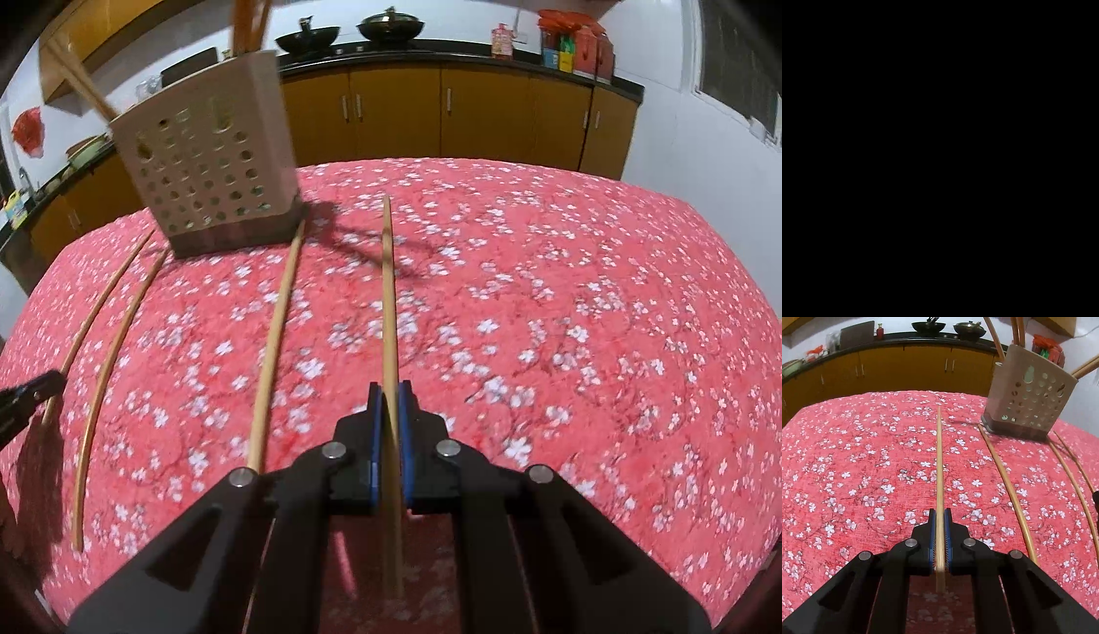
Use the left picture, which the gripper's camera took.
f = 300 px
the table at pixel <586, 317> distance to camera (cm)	15.4
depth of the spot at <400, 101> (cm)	101.4
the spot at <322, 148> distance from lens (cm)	115.2
